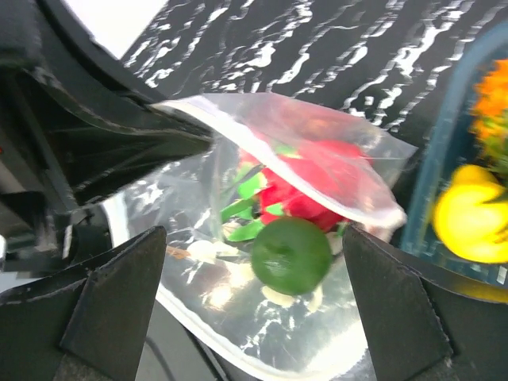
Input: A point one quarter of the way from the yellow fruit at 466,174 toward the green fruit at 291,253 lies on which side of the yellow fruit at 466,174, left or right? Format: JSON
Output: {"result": "left"}
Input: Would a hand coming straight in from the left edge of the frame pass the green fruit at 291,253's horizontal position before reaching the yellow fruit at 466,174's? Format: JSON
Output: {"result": "yes"}
